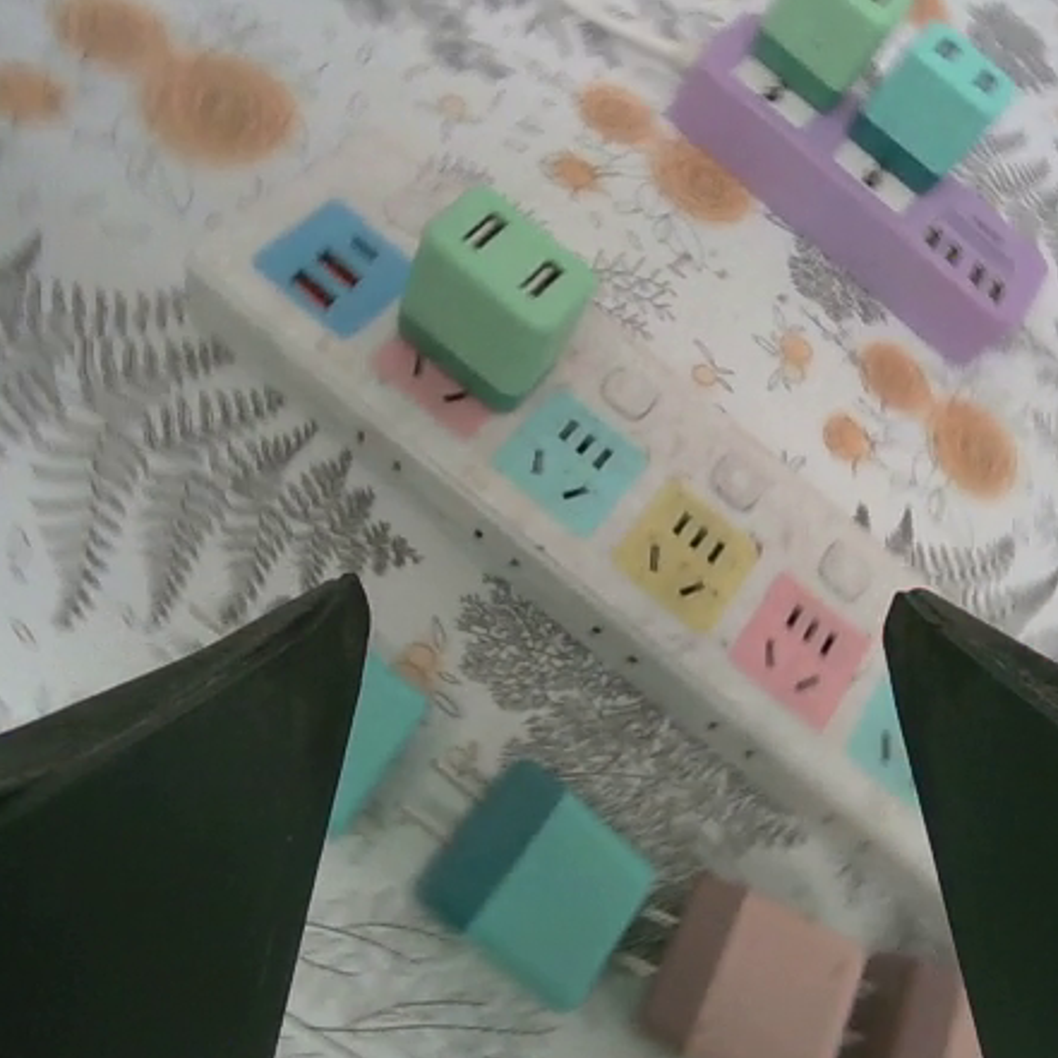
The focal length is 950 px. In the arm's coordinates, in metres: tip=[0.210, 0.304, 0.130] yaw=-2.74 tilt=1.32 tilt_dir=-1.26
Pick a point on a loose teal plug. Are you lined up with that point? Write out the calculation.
Loose teal plug: at (540, 879)
Where the gripper would land if lowered vertically: (473, 739)
Offset right in the image ≈ 0.014 m
Offset up in the image ≈ -0.036 m
Image right, in the arm's axes = (cos(yaw), sin(yaw)) = (cos(-2.74), sin(-2.74)) = (-0.920, -0.391)
Image up, in the arm's axes = (-sin(yaw), cos(yaw)) = (0.391, -0.920)
Move = offset right × image right + offset up × image up = 0.014 × (-0.920, -0.391) + (-0.036) × (0.391, -0.920) = (-0.027, 0.028) m
New position = tip + move = (0.210, 0.304) + (-0.027, 0.028) = (0.183, 0.332) m
Distance to move = √((-0.027)² + 0.028²) = 0.039 m
Lined up (within 0.02 m)? 0.039 ≥ 0.02, so no
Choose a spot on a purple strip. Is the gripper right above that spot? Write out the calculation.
Purple strip: at (864, 197)
Where the gripper would land if lowered vertically: (473, 739)
Offset right in the image ≈ 0.126 m
Offset up in the image ≈ 0.202 m
Image right, in the arm's axes = (cos(yaw), sin(yaw)) = (cos(-2.74), sin(-2.74)) = (-0.920, -0.391)
Image up, in the arm's axes = (-sin(yaw), cos(yaw)) = (0.391, -0.920)
Move = offset right × image right + offset up × image up = 0.126 × (-0.920, -0.391) + 0.202 × (0.391, -0.920) = (-0.037, -0.235) m
New position = tip + move = (0.210, 0.304) + (-0.037, -0.235) = (0.173, 0.069) m
Distance to move = √((-0.037)² + (-0.235)²) = 0.238 m
Lined up (within 0.02 m)? 0.238 ≥ 0.02, so no
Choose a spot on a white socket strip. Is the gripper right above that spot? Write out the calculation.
White socket strip: at (708, 435)
Where the gripper would land if lowered vertically: (473, 739)
Offset right in the image ≈ 0.058 m
Offset up in the image ≈ 0.088 m
Image right, in the arm's axes = (cos(yaw), sin(yaw)) = (cos(-2.74), sin(-2.74)) = (-0.920, -0.391)
Image up, in the arm's axes = (-sin(yaw), cos(yaw)) = (0.391, -0.920)
Move = offset right × image right + offset up × image up = 0.058 × (-0.920, -0.391) + 0.088 × (0.391, -0.920) = (-0.019, -0.104) m
New position = tip + move = (0.210, 0.304) + (-0.019, -0.104) = (0.191, 0.200) m
Distance to move = √((-0.019)² + (-0.104)²) = 0.106 m
Lined up (within 0.02 m)? 0.106 ≥ 0.02, so no
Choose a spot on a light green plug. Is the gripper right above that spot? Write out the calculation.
Light green plug: at (497, 293)
Where the gripper would land if lowered vertically: (473, 739)
Offset right in the image ≈ -0.016 m, after correcting for the viewing angle (in raw pixels, the point is right of the landing spot)
Offset up in the image ≈ 0.090 m
Image right, in the arm's axes = (cos(yaw), sin(yaw)) = (cos(-2.74), sin(-2.74)) = (-0.920, -0.391)
Image up, in the arm's axes = (-sin(yaw), cos(yaw)) = (0.391, -0.920)
Move = offset right × image right + offset up × image up = -0.016 × (-0.920, -0.391) + 0.090 × (0.391, -0.920) = (0.050, -0.077) m
New position = tip + move = (0.210, 0.304) + (0.050, -0.077) = (0.260, 0.227) m
Distance to move = √(0.050² + (-0.077)²) = 0.092 m
Lined up (within 0.02 m)? 0.092 ≥ 0.02, so no
